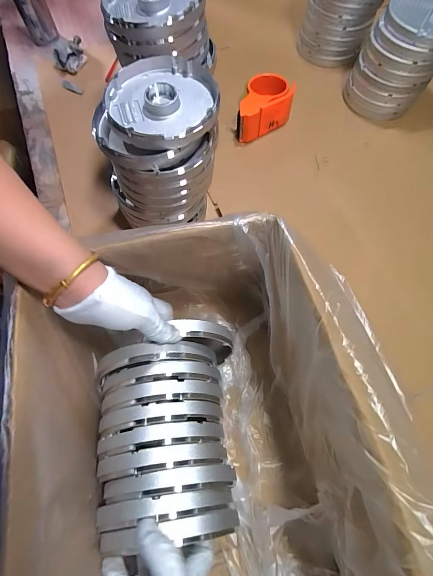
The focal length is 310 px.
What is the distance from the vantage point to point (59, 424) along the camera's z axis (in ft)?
0.99

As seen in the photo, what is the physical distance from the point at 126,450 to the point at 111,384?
0.07 m

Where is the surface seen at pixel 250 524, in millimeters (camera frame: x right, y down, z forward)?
(39, 280, 374)

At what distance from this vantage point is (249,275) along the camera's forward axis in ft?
1.32

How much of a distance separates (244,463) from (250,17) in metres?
0.95

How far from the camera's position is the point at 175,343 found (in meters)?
0.33

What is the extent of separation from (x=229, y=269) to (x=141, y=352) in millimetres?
143

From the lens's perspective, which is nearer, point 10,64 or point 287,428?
point 287,428

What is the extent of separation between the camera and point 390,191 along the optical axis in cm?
56.9

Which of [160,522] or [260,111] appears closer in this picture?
[160,522]

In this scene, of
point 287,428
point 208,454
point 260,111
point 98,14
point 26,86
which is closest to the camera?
point 208,454

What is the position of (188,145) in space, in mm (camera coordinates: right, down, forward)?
(-34, -167, 366)

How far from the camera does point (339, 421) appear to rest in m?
0.27

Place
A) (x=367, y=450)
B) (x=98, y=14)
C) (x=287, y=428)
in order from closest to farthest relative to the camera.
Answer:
1. (x=367, y=450)
2. (x=287, y=428)
3. (x=98, y=14)

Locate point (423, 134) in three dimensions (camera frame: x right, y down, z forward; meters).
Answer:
(0.398, -0.297, 0.613)

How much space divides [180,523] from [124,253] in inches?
9.85

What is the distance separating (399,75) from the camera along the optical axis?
0.55 m

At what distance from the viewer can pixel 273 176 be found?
2.003 ft

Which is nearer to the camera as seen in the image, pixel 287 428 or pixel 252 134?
pixel 287 428

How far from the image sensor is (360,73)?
0.59m

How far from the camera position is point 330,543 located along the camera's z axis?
0.35 meters

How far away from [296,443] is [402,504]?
20.6 cm

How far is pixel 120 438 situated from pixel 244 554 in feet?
0.69
